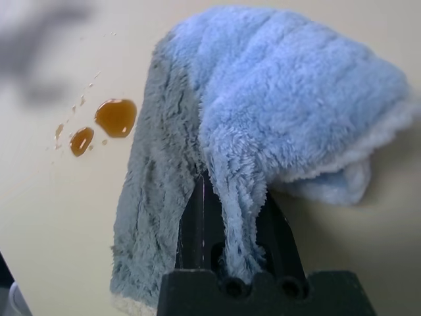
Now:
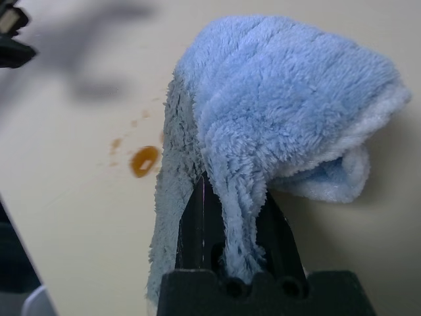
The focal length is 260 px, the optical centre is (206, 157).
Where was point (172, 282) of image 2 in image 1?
on the gripper
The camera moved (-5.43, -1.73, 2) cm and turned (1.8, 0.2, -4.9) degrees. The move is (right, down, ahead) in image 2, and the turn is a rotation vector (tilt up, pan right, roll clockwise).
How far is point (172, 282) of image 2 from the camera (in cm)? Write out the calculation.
Match in image 1: it moves with the camera, so can't triangulate
Depth: about 6.0 cm
